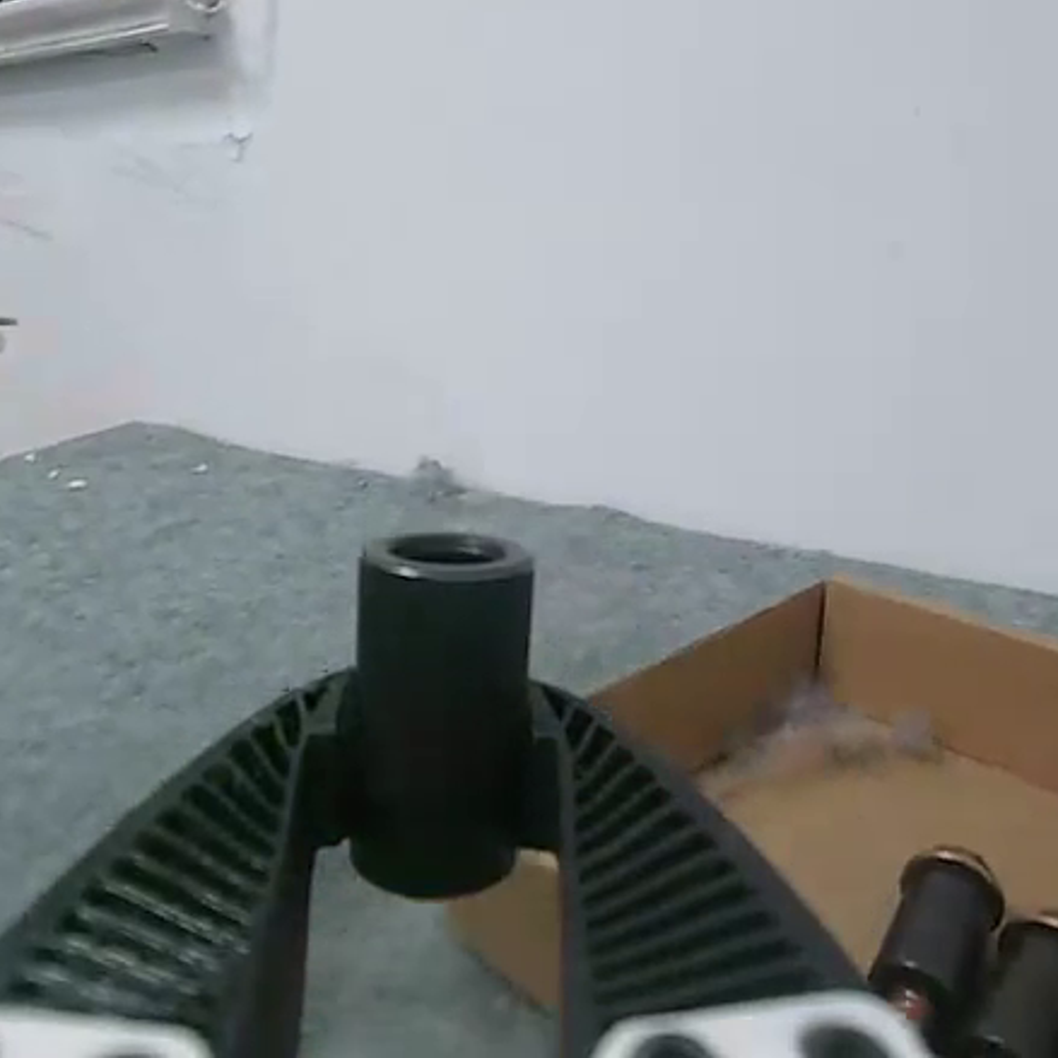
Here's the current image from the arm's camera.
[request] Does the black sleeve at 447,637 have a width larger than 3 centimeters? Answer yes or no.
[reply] no
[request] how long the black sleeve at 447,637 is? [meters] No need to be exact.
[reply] Best guess, 0.04 meters.
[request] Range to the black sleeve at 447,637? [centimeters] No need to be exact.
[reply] It's 11 centimeters away.
